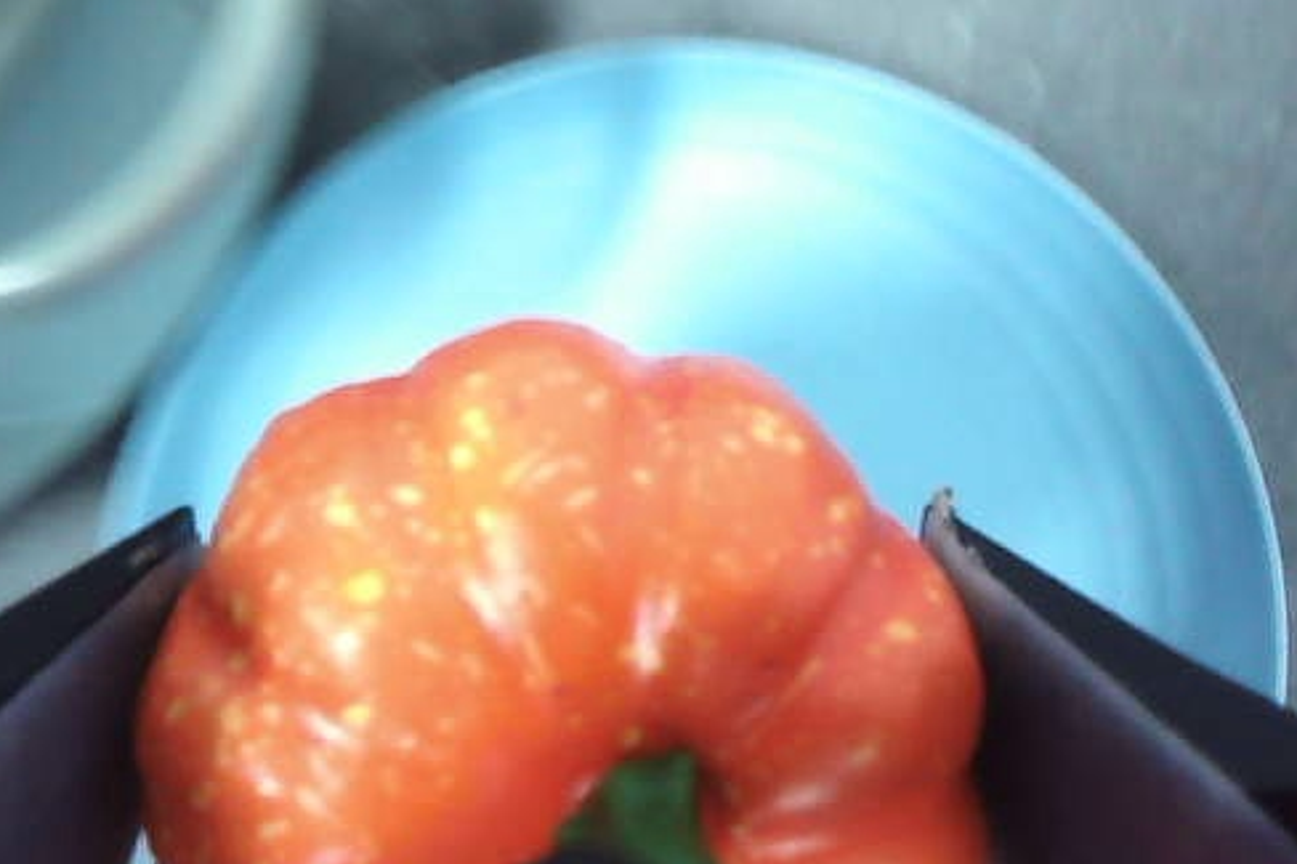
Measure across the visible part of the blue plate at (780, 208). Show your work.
Actual size ~ 18.2 cm
Opposite edges: (248, 265), (1233, 400)
Size in the image = sqrt((1233 - 248)**2 + (400 - 265)**2) = 994 px
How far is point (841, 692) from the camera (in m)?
0.09
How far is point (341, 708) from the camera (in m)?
0.09
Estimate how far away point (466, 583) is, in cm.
8.9
